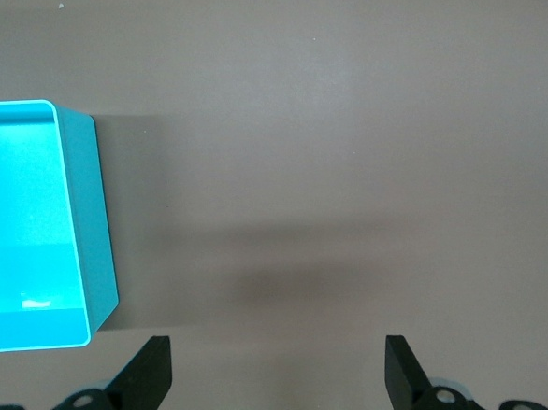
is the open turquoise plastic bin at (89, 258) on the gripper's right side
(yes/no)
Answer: No.
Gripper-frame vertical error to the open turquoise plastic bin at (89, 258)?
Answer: Down 3.9 cm.
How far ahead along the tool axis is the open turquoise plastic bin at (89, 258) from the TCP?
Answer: 32.1 cm.
